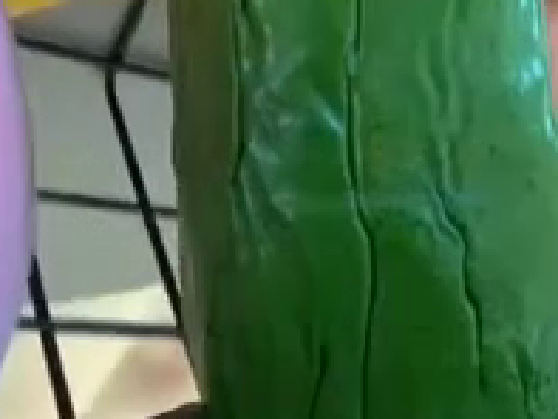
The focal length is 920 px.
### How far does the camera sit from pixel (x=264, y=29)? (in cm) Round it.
It's roughly 8 centimetres from the lens.

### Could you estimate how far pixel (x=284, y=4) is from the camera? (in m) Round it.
The camera is 0.08 metres from pixel (x=284, y=4).

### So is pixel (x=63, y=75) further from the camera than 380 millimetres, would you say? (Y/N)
N

